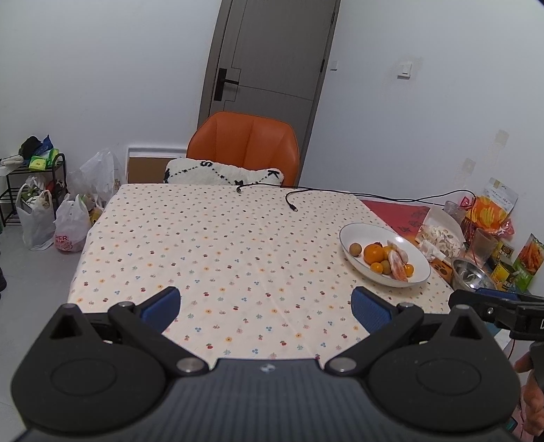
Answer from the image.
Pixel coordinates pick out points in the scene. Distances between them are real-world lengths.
[INFO] the spot at (391,70)–the spot at (58,214) distance: 2.087 meters
[INFO] measured distance the spot at (391,353) to the spot at (331,301): 0.334 meters
[INFO] the spot at (391,70) depth (from camera): 1.164 meters
[INFO] distance the spot at (285,255) to the spot at (436,262): 0.407 meters
[INFO] the spot at (391,353) depth value: 0.060 meters
